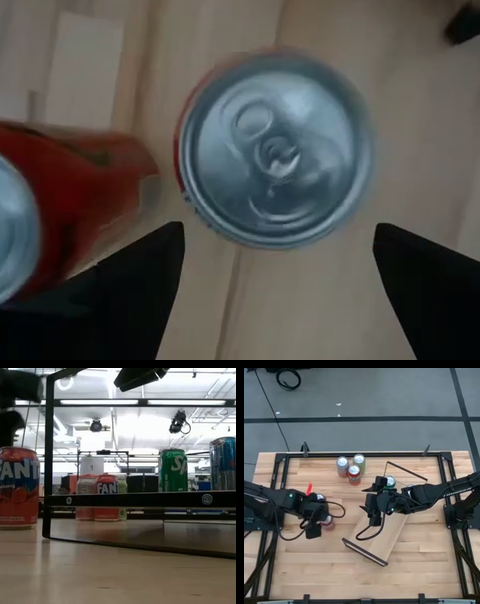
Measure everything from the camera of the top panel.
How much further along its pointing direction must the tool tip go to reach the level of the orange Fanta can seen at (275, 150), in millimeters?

5

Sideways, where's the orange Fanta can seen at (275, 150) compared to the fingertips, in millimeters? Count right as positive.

-3

